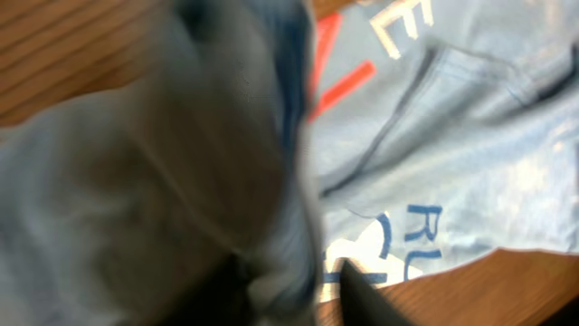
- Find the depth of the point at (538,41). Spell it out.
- twenty centimetres
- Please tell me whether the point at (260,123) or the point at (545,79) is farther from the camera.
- the point at (545,79)
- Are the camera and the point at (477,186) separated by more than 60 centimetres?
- no
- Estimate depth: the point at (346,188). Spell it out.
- eighteen centimetres
